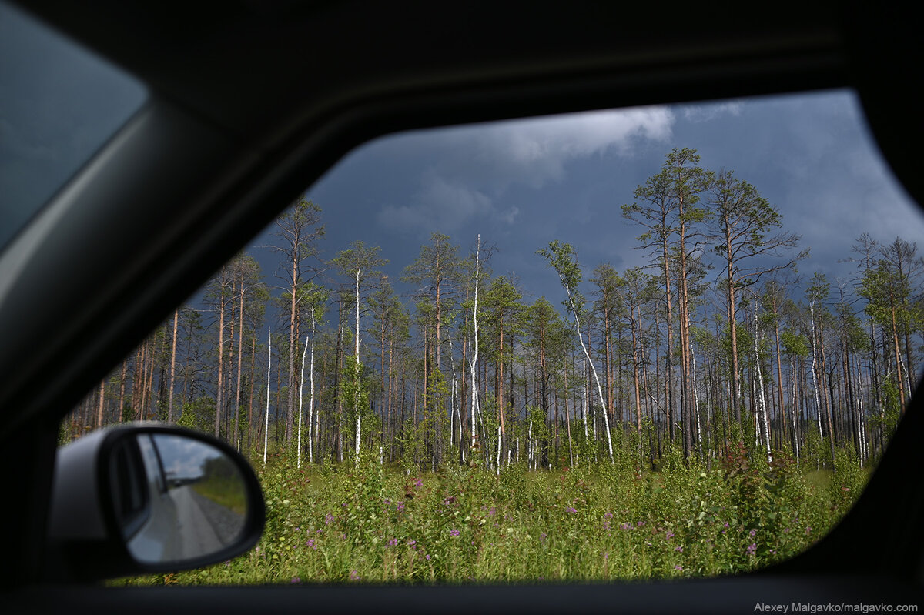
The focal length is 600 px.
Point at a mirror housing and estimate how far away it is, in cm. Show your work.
Location: (148, 504)
Edge pixels: (50, 516), (260, 491)
Size in pixels = √((260 − 50)² + (516 − 491)²) = 211 px
Real size ≈ 22.0 cm
Distance from the camera = focal length × real size ÷ size in pixels = 600 × 22.0 ÷ 211 = 62.6 cm
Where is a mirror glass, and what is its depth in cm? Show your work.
Location: (186, 499)
Edge pixels: (183, 560), (190, 438)
Size in pixels = √((190 − 183)² + (560 − 438)²) = 122 px
Real size ≈ 13.1 cm
Distance from the camera = focal length × real size ÷ size in pixels = 600 × 13.1 ÷ 122 = 64.4 cm
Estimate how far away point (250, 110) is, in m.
0.586
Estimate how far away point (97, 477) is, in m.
0.595
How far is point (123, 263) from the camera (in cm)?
56.9
